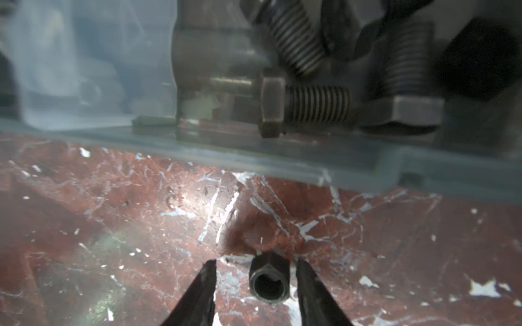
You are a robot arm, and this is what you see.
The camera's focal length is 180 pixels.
Q1. Across, is the nut @ (269, 275) bigger than 0.0084m?
A1. Yes

